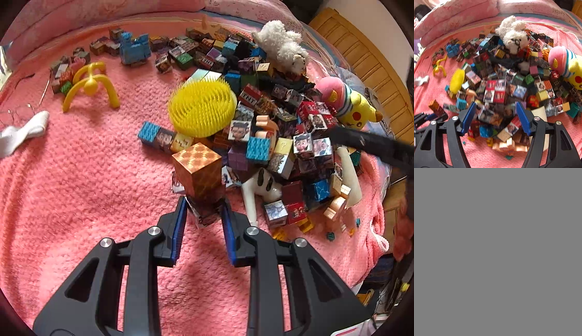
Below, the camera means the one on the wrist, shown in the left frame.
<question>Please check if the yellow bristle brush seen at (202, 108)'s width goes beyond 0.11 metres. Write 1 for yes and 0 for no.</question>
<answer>0</answer>
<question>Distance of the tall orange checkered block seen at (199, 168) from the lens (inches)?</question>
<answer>approximately 3.0 inches</answer>
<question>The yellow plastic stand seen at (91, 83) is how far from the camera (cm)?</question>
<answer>approximately 14.3 centimetres</answer>
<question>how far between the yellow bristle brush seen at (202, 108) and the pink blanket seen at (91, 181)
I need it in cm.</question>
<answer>approximately 13.9 centimetres</answer>
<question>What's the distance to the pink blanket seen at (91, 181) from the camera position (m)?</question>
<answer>approximately 0.134 metres</answer>
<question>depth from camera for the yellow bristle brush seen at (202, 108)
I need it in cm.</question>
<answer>approximately 15.5 centimetres</answer>
